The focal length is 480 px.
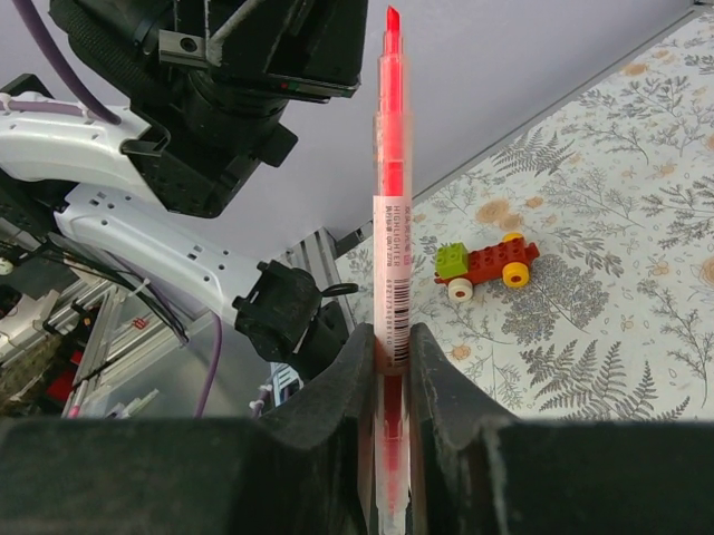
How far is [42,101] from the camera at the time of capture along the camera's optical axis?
404 millimetres

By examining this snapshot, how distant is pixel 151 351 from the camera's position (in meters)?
0.886

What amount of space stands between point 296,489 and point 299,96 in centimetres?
18.6

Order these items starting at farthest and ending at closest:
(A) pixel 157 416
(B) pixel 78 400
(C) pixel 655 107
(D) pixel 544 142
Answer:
(B) pixel 78 400 > (A) pixel 157 416 > (D) pixel 544 142 > (C) pixel 655 107

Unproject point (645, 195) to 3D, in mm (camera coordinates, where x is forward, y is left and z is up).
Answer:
(491, -309, 77)

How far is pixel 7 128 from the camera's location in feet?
1.311

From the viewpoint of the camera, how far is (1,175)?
43.8 cm

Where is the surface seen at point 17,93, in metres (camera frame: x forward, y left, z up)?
(0.430, 0.286, 0.148)

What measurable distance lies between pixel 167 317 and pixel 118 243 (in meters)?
0.381

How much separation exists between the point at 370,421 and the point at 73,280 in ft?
4.909

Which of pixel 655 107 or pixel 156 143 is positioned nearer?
pixel 156 143

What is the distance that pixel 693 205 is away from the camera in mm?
449

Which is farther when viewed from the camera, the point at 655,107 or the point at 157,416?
the point at 157,416

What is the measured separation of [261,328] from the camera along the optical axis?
1.601 ft

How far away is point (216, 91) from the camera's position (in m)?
0.246

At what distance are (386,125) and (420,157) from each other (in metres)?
0.711

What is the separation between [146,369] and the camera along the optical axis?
847 millimetres

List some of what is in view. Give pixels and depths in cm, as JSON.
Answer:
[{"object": "green-red toy car", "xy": [481, 262], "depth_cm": 52.3}]
